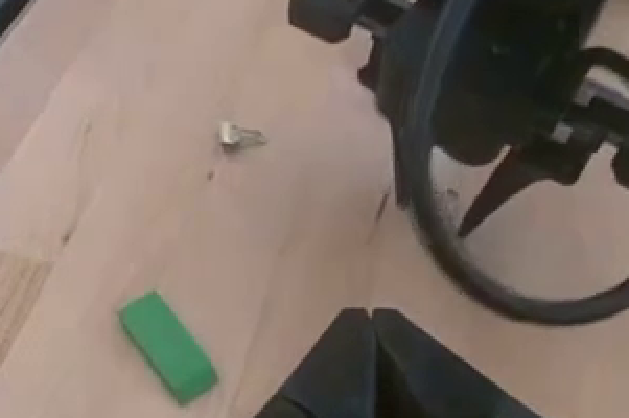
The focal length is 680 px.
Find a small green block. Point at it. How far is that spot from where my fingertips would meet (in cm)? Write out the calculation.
Where the fingertips would meet: at (375, 346), depth ≈ 10.9 cm
Small green block: at (178, 360), depth ≈ 27.8 cm
Forward = object depth - fingertip depth = 27.8 - 10.9 = 16.9 cm
Right of the fingertips ≈ -6.4 cm
Down from the fingertips ≈ 3.5 cm
Straight-line distance = √(forward² + right² + down²) = √(16.9² + (-6.4)² + 3.5²) = 18.4 cm
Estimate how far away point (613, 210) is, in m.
0.364
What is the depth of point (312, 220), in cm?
33.5
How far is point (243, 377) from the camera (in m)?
0.282
